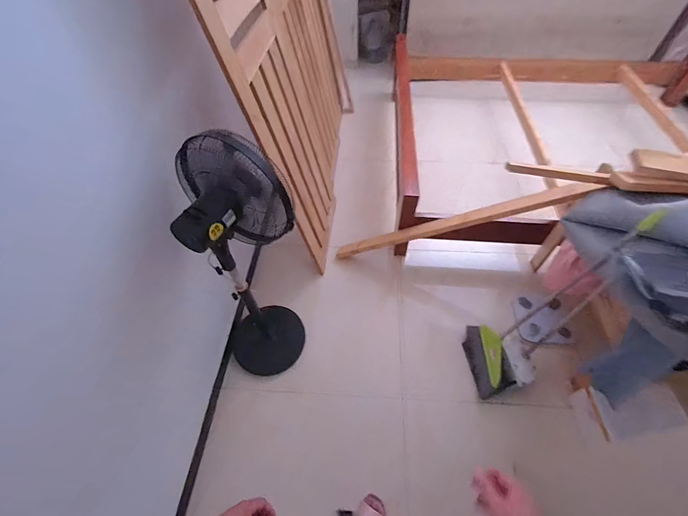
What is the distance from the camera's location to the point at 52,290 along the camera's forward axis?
2.286ft

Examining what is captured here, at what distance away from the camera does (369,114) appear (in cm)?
230.2

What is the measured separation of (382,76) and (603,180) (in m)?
1.894

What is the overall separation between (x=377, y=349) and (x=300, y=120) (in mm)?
1040

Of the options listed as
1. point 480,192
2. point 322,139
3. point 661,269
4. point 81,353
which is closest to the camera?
point 81,353

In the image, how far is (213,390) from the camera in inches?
50.94

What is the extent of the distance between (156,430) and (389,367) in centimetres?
87.6

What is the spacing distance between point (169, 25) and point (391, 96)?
1.685 m

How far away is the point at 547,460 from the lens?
1.124 m

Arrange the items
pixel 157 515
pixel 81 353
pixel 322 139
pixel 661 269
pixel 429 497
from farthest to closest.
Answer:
pixel 322 139, pixel 429 497, pixel 157 515, pixel 661 269, pixel 81 353

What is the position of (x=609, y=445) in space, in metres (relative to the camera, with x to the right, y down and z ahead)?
(0.870, 0.611, 1.049)

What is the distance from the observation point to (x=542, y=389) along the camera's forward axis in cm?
142.0

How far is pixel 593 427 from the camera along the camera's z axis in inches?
44.41

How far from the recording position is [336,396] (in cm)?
140.3

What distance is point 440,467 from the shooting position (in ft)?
4.103

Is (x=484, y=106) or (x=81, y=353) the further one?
(x=484, y=106)

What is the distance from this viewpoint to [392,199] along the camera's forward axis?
1878 millimetres

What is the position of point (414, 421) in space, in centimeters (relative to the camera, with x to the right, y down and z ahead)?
(28.9, 66.7, 134.1)

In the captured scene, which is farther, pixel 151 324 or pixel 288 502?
pixel 288 502

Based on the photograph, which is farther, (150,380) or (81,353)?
(150,380)

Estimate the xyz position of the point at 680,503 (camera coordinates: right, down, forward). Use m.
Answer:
(0.645, 0.468, 0.611)

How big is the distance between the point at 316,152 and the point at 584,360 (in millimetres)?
1402

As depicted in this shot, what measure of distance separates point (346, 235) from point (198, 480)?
1.449 m
